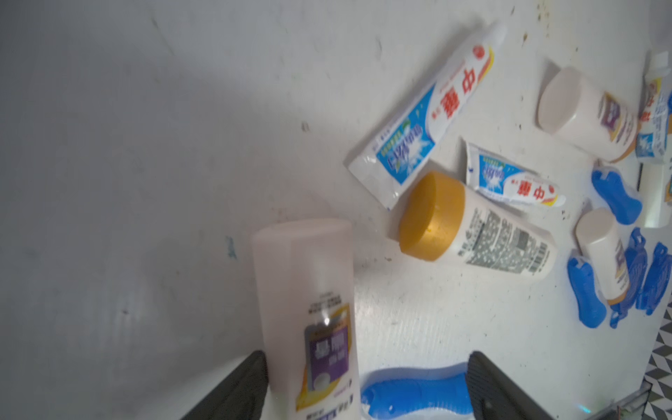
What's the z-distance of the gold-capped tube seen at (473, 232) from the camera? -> Estimated at 12.6 cm.
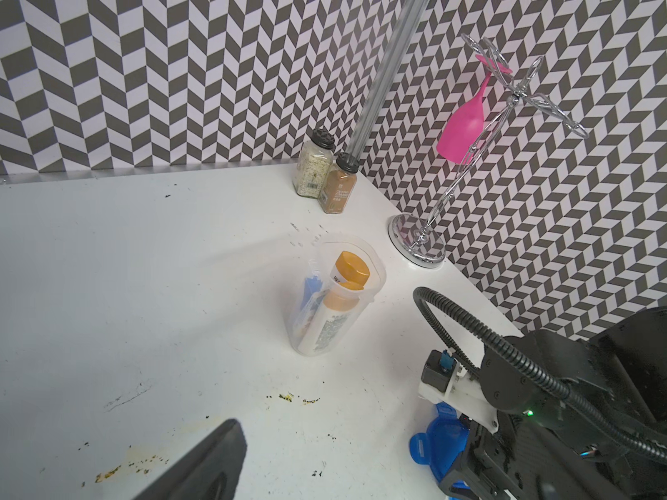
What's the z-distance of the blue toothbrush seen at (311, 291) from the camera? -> Estimated at 30.5 cm.
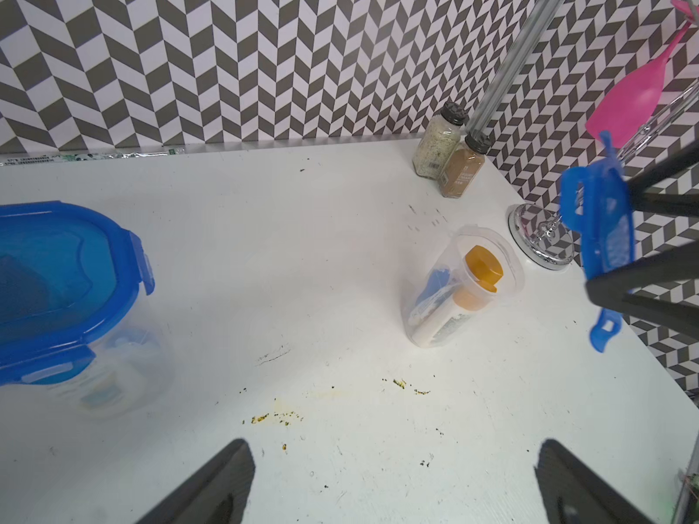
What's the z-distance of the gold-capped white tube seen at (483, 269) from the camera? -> Estimated at 28.2 cm.
